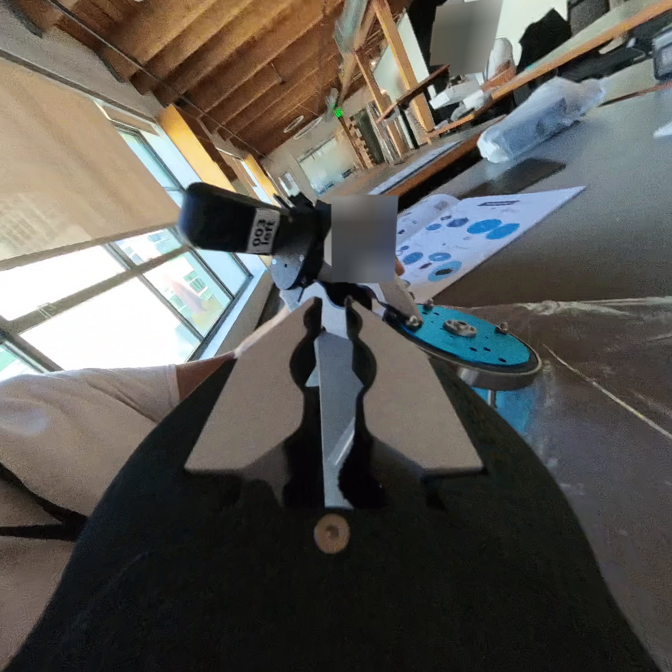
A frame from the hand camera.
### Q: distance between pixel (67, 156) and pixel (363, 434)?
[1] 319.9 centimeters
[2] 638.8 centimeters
1

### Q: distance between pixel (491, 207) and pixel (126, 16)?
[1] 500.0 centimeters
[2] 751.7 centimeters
1

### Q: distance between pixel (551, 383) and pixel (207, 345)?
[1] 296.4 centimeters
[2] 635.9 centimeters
1

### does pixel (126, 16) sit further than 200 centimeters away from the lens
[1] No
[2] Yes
2

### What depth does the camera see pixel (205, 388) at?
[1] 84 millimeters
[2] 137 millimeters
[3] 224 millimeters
1

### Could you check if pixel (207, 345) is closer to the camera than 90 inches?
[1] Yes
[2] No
2

